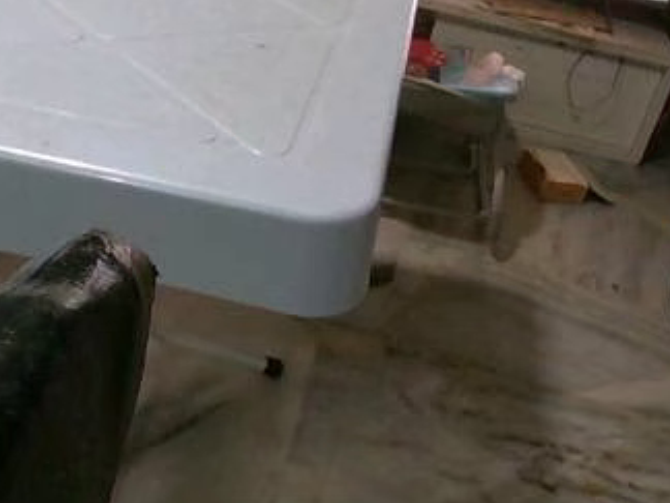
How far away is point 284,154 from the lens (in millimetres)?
306

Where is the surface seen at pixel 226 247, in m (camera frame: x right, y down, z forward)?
(-0.036, -0.001, 0.279)

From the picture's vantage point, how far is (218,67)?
14.18 inches

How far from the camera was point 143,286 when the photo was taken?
0.09m

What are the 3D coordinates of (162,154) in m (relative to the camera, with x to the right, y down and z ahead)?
(-0.060, -0.034, 0.292)

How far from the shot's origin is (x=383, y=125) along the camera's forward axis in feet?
1.10

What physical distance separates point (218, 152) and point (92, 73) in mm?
74

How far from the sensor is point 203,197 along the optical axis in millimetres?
274

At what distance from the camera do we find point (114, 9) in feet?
1.29

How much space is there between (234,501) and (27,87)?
0.79 meters

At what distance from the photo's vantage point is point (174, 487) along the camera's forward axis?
1022 millimetres

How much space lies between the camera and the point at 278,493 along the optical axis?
1.04 meters

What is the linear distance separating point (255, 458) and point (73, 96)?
0.83 m

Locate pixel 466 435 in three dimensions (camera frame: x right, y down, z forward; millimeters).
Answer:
(184, 260, 1169)

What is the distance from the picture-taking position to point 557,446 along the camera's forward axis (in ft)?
3.87
